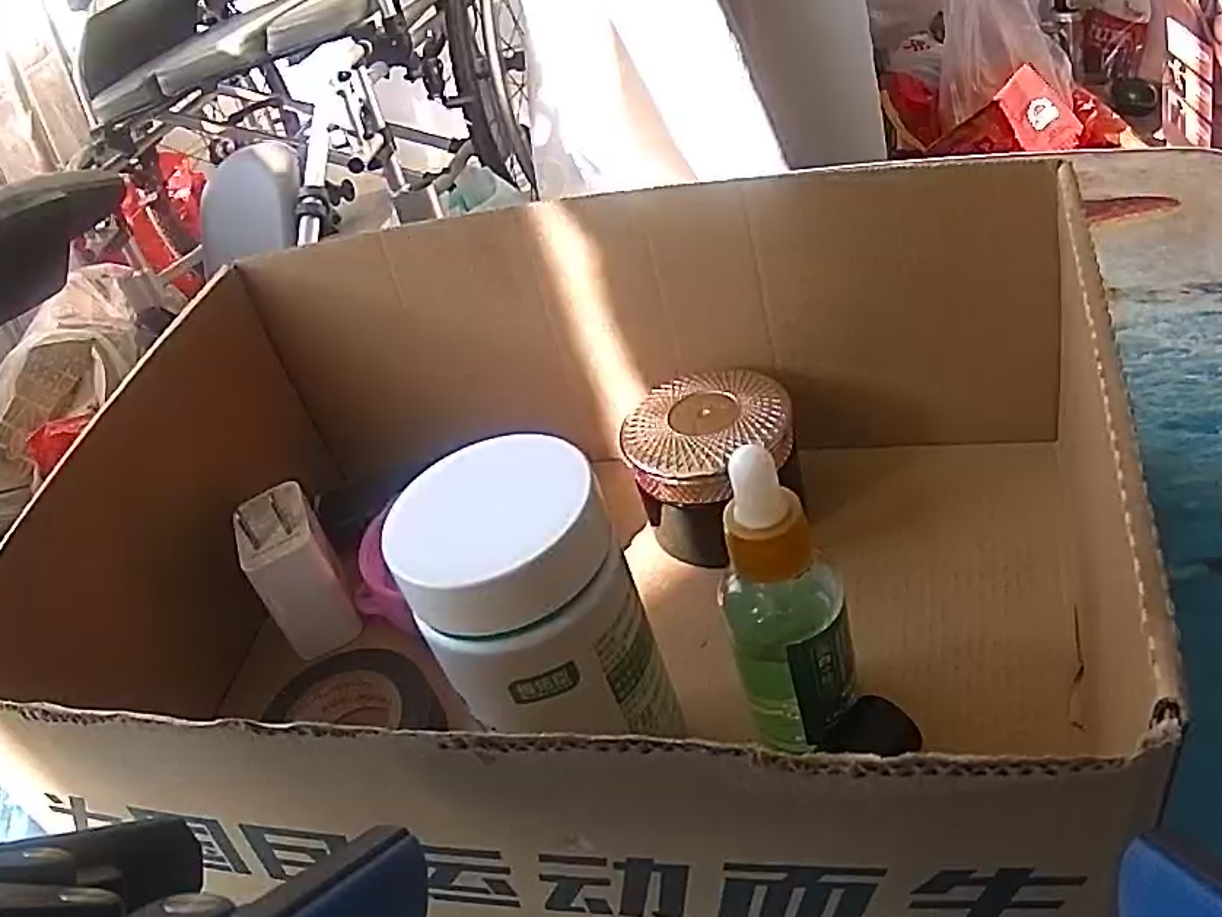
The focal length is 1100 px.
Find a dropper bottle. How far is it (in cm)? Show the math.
Pixel: (780, 598)
Endpoints: (724, 611), (840, 582)
Apparent size = sqrt((840 - 724)**2 + (611 - 582)**2) = 120 px
Actual size ~ 3.1 cm
Depth = focal length * actual size / apparent size = 1100 * 3.1 / 120 = 28.4 cm
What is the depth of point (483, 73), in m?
1.417
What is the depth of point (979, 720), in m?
0.322
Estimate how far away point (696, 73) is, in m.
1.151
